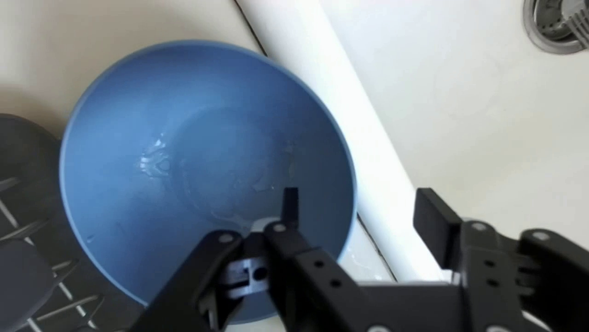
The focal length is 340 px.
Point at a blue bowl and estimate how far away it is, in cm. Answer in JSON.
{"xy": [201, 130], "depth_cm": 24.6}
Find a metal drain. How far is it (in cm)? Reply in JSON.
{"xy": [551, 35], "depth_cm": 40.0}
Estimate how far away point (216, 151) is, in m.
0.25
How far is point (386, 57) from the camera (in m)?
0.40
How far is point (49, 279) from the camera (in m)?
0.19
